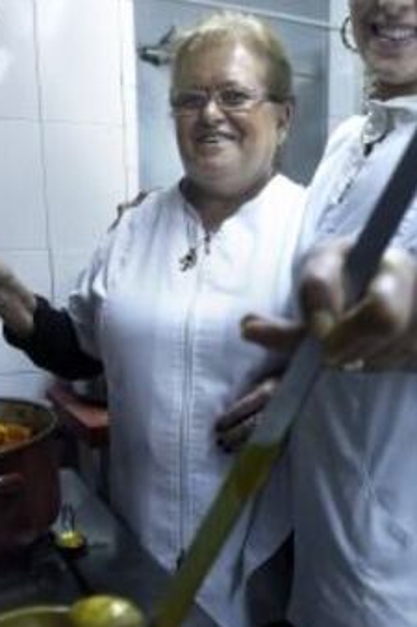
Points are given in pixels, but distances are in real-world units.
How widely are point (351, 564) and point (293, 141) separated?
2.36 metres

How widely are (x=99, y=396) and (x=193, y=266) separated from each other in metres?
0.61

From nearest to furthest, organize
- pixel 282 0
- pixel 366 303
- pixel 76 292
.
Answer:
pixel 366 303
pixel 76 292
pixel 282 0

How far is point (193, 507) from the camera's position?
1.01 metres

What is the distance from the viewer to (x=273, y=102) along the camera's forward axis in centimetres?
109

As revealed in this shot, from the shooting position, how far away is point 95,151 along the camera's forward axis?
1.69 m

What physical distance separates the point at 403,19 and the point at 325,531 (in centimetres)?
60

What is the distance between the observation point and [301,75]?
9.49 ft

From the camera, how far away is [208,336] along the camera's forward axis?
1.00 metres

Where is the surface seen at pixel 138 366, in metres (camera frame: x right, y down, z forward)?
(-0.10, 0.08, 1.04)

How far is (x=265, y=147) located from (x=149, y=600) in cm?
67

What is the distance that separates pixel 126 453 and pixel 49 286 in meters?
0.70

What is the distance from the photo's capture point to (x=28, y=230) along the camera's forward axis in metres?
1.66

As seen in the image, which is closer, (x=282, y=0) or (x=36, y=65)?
(x=36, y=65)

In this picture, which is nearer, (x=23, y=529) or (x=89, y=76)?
(x=23, y=529)

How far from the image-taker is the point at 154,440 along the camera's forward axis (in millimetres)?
1020

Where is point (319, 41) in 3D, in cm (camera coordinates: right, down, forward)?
(44, -105, 289)

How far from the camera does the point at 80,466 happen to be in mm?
1609

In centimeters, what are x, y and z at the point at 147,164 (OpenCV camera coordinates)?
(-21, -52, 261)

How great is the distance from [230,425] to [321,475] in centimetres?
15

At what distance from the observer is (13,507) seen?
0.73 m

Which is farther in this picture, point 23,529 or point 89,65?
point 89,65

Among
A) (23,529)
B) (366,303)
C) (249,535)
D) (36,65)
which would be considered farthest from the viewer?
(36,65)
